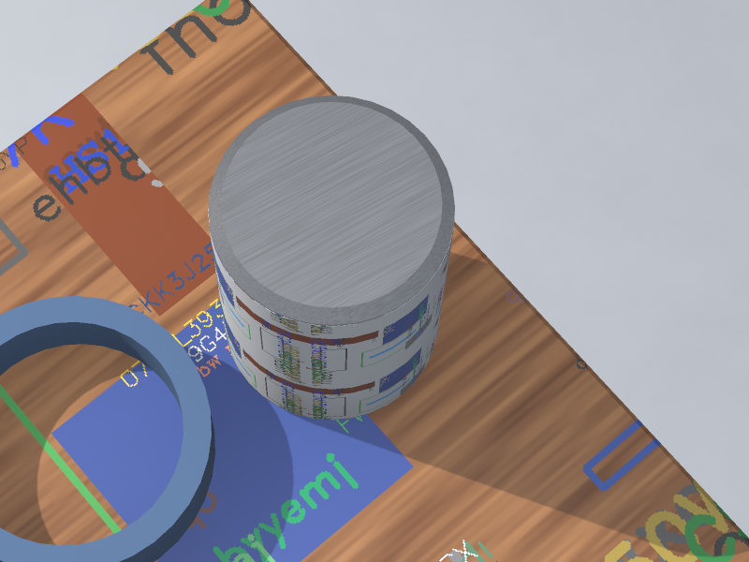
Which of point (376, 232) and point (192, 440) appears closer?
point (376, 232)

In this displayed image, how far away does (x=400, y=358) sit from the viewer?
664mm

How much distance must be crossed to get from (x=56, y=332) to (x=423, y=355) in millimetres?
125

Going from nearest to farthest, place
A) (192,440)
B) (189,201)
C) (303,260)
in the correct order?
(303,260) < (192,440) < (189,201)

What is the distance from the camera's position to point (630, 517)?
700mm

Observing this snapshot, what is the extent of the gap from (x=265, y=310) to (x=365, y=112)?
6.8 centimetres

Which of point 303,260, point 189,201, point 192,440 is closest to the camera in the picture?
point 303,260

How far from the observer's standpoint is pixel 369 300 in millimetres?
608

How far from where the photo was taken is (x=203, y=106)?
0.748 meters

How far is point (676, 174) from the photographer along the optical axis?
5.641 feet

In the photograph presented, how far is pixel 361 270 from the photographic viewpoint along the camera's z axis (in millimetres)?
611

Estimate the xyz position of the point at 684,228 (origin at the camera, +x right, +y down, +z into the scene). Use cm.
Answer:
(25.5, -4.3, 170.3)

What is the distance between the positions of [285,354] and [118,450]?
0.296 ft

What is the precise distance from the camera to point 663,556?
69.5 cm

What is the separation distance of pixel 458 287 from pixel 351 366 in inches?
3.49

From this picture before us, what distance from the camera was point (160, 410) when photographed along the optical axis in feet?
2.327

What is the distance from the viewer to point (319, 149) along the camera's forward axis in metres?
0.623

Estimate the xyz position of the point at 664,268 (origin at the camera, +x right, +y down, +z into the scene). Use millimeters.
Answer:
(236, -10, 1691)

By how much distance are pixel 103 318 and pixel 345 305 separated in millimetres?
120

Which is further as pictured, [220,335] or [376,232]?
[220,335]

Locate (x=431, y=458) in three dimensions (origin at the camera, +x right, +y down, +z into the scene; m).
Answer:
(0.019, 0.060, 0.705)

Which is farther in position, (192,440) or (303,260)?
(192,440)
